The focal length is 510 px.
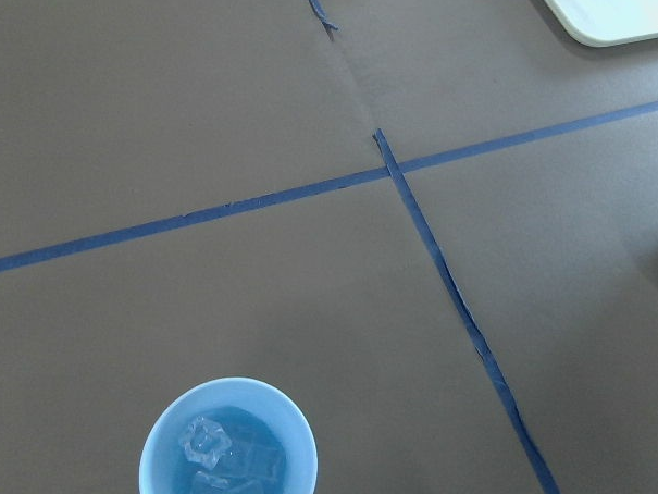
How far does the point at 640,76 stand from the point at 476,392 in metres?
0.377

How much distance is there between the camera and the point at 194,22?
0.445 m

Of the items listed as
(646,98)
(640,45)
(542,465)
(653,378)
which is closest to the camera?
(542,465)

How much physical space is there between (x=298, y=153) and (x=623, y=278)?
0.898ft

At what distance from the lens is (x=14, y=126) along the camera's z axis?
1.229 ft

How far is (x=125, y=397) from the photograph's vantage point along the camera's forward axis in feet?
1.003

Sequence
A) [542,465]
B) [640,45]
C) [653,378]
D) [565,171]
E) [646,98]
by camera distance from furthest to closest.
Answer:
[640,45]
[646,98]
[565,171]
[653,378]
[542,465]

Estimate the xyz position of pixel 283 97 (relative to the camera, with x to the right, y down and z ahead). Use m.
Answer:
(-0.038, -0.124, 0.422)

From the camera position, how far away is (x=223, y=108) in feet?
1.343

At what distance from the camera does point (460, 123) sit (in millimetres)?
438

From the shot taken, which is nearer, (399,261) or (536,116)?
(399,261)

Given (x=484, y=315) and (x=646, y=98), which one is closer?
(x=484, y=315)

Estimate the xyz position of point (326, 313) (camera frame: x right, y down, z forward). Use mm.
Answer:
(-1, 46, 346)

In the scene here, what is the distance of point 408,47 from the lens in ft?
1.539

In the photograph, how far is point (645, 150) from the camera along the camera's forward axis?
0.457m

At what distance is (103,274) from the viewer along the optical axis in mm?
336

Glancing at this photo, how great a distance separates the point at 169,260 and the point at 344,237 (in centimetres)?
12.4

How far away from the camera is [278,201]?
37.9 cm

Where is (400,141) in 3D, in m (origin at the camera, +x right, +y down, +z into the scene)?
(0.060, -0.087, 0.420)

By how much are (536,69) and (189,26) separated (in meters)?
0.322

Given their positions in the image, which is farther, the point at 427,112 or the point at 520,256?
the point at 427,112

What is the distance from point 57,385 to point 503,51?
18.26 inches

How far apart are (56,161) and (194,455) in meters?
0.237
